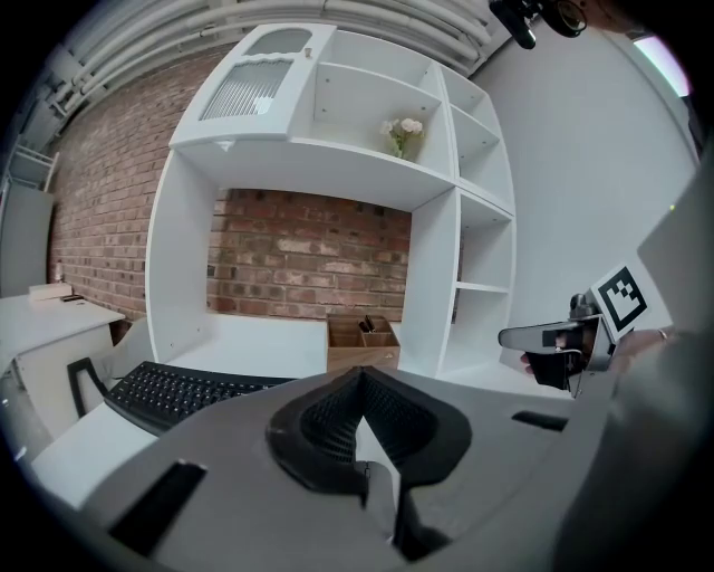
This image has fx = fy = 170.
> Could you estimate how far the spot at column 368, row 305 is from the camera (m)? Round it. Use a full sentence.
Looking through the camera, the spot at column 368, row 305 is about 0.67 m away.
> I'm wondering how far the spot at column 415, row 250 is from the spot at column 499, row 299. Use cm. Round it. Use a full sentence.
In the real scene, the spot at column 499, row 299 and the spot at column 415, row 250 are separated by 34 cm, point to point.
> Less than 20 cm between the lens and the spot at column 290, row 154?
Nope
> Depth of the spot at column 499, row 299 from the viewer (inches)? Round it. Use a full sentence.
In camera coordinates, the spot at column 499, row 299 has a depth of 19 in.
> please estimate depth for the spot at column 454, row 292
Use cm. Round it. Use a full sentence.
Looking through the camera, the spot at column 454, row 292 is about 38 cm away.
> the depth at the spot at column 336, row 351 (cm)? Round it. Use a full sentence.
The spot at column 336, row 351 sits 39 cm from the camera.
